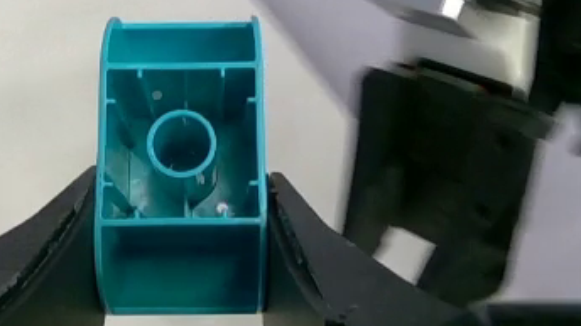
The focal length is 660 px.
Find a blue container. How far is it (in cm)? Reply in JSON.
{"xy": [183, 147], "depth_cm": 13.6}
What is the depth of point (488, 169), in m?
0.28
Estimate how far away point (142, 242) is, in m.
0.12
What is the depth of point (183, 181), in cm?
12.3
